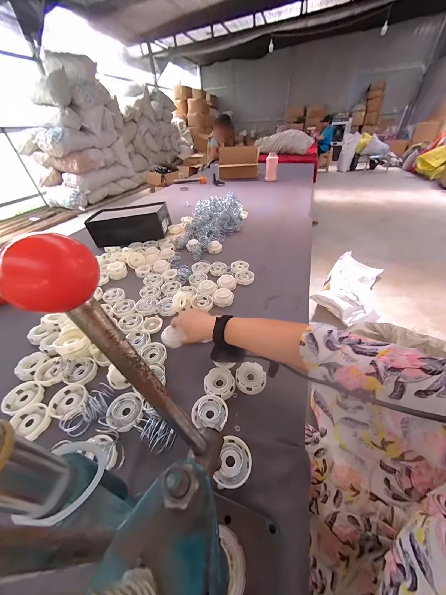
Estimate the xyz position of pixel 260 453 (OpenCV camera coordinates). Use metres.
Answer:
(0.063, 0.260, 0.350)

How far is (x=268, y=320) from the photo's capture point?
1.286ft

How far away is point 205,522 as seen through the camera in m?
0.08

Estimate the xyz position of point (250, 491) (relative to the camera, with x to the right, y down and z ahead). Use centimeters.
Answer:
(4.0, 28.8, 31.3)

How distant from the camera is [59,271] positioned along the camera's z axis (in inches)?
3.38

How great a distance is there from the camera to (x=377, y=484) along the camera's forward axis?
250 mm

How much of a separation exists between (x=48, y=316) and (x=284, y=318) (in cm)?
69.6

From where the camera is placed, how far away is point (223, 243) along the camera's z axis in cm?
99.0

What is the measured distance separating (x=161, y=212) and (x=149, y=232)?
14.9 cm

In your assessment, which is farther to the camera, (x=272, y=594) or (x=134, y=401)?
(x=134, y=401)

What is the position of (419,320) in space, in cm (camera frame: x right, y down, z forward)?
(143.1, 16.6, 153.2)

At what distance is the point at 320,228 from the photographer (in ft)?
8.54

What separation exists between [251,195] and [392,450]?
1.81 meters

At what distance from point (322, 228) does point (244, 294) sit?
7.759 feet

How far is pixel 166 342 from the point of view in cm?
53.8

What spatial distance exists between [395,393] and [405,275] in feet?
7.52

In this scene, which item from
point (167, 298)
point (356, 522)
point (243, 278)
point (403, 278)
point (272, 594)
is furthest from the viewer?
point (403, 278)

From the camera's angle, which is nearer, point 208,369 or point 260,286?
point 208,369

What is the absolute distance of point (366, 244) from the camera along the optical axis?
238.1 cm

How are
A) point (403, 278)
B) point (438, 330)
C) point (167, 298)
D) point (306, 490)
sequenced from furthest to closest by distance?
point (403, 278) → point (438, 330) → point (167, 298) → point (306, 490)

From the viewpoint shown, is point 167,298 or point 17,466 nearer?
point 17,466

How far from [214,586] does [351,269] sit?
2.22 meters

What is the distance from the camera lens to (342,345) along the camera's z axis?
0.880 ft
